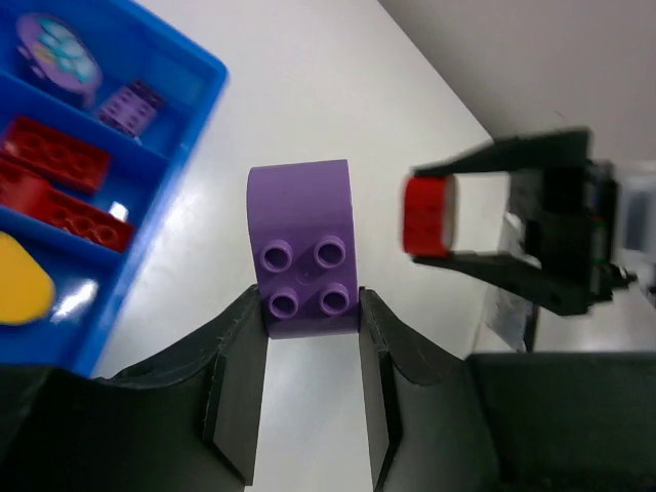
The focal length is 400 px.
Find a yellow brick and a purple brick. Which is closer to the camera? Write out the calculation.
Yellow brick: pixel (21, 292), depth ≈ 25.0 cm
Purple brick: pixel (302, 251), depth ≈ 13.3 cm
Depths: 13.3 < 25.0
Answer: purple brick
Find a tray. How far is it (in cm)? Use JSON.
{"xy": [195, 72], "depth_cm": 32.7}
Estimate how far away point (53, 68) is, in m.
0.29
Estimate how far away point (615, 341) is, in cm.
80.9
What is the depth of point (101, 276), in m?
0.30
